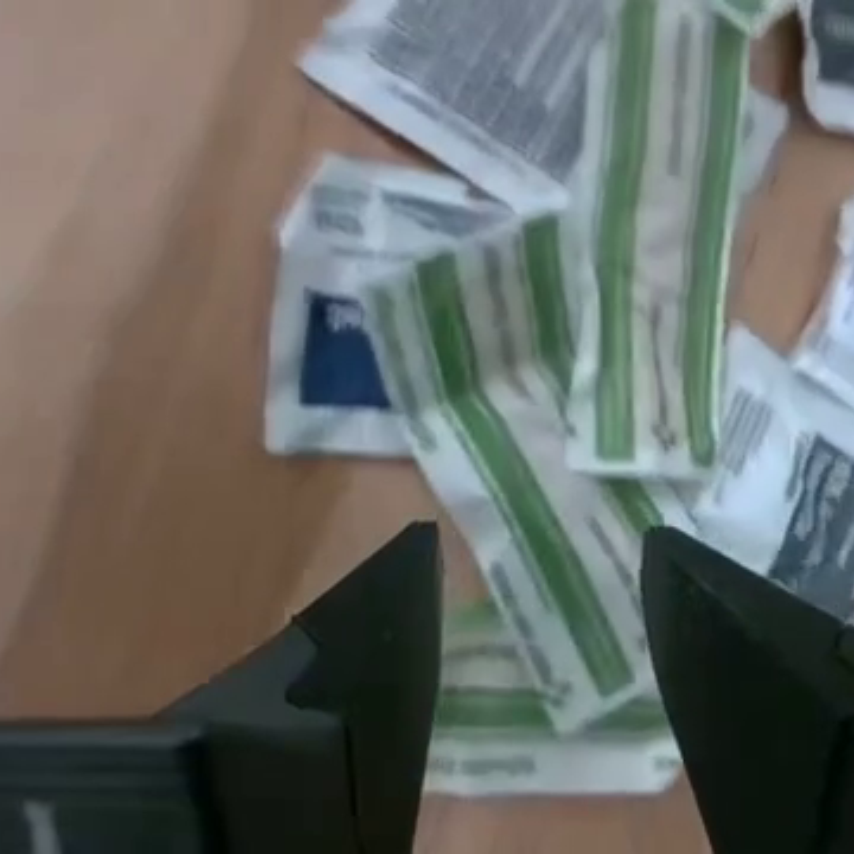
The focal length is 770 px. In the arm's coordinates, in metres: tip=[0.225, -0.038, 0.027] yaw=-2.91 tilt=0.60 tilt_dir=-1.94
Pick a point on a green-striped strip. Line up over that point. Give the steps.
Green-striped strip: at (523, 513)
Where the gripper would land: (496, 562)
Offset right in the image ~ 0.005 m
Offset up in the image ~ 0.008 m
Image right, in the arm's axes = (cos(yaw), sin(yaw)) = (cos(-2.91), sin(-2.91)) = (-0.973, -0.230)
Image up, in the arm's axes = (-sin(yaw), cos(yaw)) = (0.230, -0.973)
Move = offset right * image right + offset up * image up = 0.005 * (-0.973, -0.230) + 0.008 * (0.230, -0.973) = (-0.003, -0.009) m
Target = tip + move = (0.225, -0.038) + (-0.003, -0.009) = (0.222, -0.047) m
Length of the move = sqrt((-0.003)**2 + (-0.009)**2) = 0.009 m
Lined up to begin with (within 0.02 m)? 0.009 < 0.02, so yes
